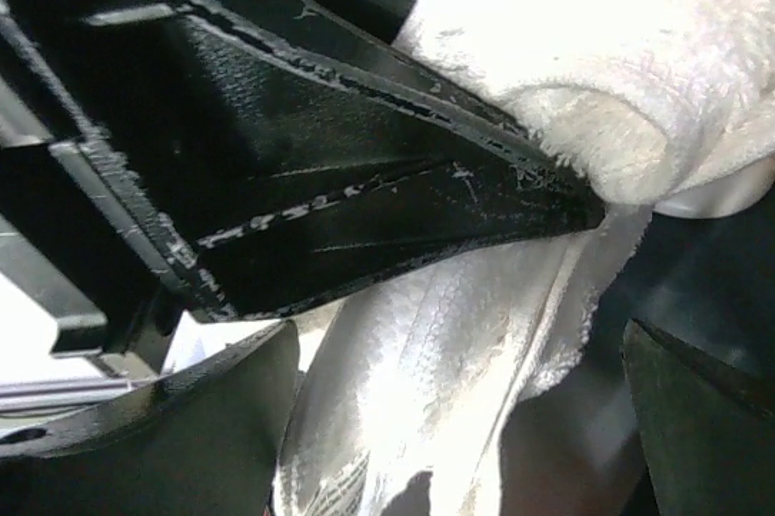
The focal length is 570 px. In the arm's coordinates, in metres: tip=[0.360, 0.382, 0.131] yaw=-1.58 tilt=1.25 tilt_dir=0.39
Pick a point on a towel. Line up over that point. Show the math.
Towel: at (429, 395)
Where the gripper would land: (460, 327)
Error right in the picture ≈ 0.004 m
Error up in the picture ≈ -0.017 m
Picture right, in the arm's axes = (cos(yaw), sin(yaw)) = (cos(-1.58), sin(-1.58)) = (-0.009, -1.000)
Picture up, in the arm's axes = (-sin(yaw), cos(yaw)) = (1.000, -0.009)
Move = error right * picture right + error up * picture up = 0.004 * (-0.009, -1.000) + (-0.017) * (1.000, -0.009) = (-0.017, -0.004) m
Target = tip + move = (0.360, 0.382) + (-0.017, -0.004) = (0.343, 0.378) m
Length of the move = sqrt((-0.017)^2 + (-0.004)^2) = 0.017 m
Lined up before moving (within 0.02 m)? 0.017 < 0.02, so yes
